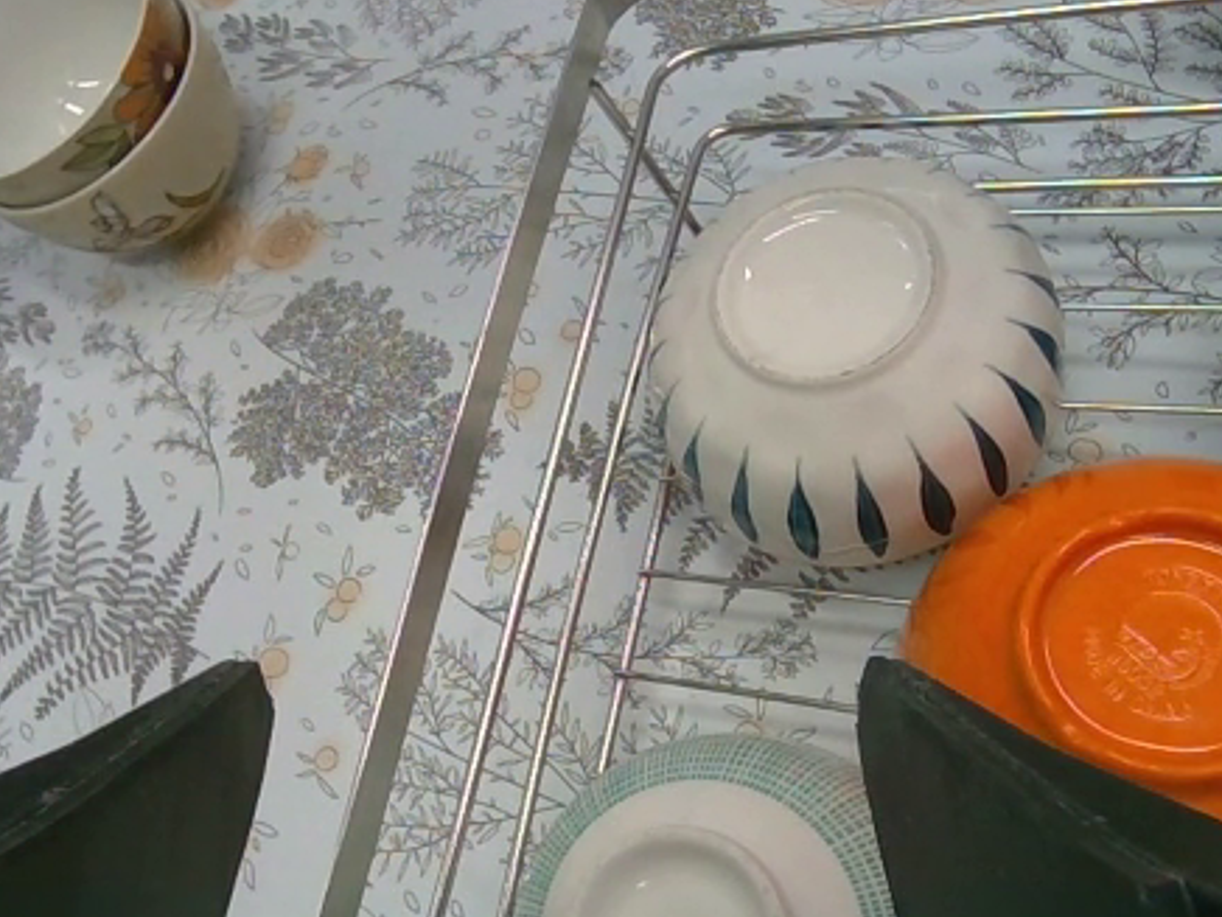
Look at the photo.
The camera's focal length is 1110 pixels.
grip width for the white bowl @ (859, 335): 0.099 m
point-to-point distance the rack @ (1058, 203)–the orange bowl @ (1175, 618): 0.179 m
straight-line distance the white bowl @ (859, 335) to the cream bowl @ (166, 183): 0.296 m
depth to the orange bowl @ (1175, 618): 0.210 m
the cream bowl @ (166, 183) range from camera: 0.427 m
